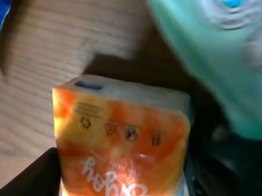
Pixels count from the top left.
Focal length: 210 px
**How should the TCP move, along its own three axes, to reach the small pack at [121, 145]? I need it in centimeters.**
right 0.2 / up 2.2 / back 1.4

